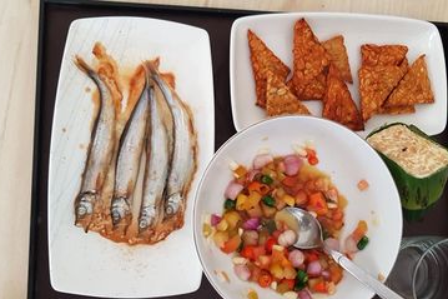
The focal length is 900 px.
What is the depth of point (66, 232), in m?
0.85
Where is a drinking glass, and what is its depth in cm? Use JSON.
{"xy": [444, 279], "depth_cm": 89.7}
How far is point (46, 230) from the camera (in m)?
0.85
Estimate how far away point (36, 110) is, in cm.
85.9
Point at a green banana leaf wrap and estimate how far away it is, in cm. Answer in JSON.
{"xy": [413, 184], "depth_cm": 87.0}
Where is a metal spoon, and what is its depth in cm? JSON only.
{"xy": [357, 272], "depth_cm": 80.4}
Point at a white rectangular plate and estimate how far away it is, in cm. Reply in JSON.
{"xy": [70, 158], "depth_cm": 85.5}
